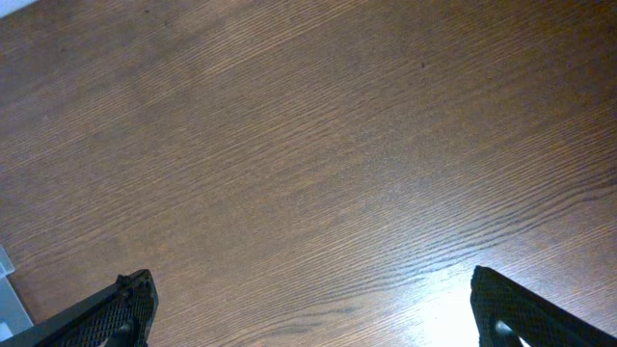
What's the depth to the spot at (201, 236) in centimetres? 31.6 centimetres
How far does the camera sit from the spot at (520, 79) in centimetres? 30.6 centimetres
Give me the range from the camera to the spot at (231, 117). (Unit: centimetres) 31.5 centimetres
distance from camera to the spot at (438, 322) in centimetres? 30.8 centimetres
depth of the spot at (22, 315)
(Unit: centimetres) 31.6 centimetres
